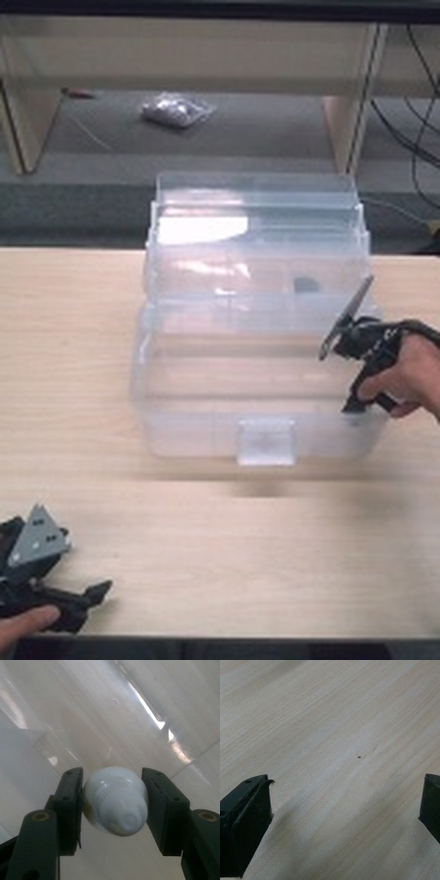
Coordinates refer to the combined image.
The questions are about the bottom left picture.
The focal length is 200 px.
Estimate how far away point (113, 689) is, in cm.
14.9
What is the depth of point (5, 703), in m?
0.156
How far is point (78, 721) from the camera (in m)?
0.155
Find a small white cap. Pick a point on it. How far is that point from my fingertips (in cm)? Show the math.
Where the fingertips would meet: pixel (108, 781), depth ≈ 11.2 cm
Small white cap: pixel (115, 799), depth ≈ 7.6 cm
Forward = object depth - fingertip depth = 7.6 - 11.2 = -3.6 cm
Right of the fingertips ≈ 0.0 cm
Down from the fingertips ≈ 0.5 cm
Distance = √(forward² + right² + down²) = √((-3.6)² + 0.0² + 0.5²) = 3.6 cm
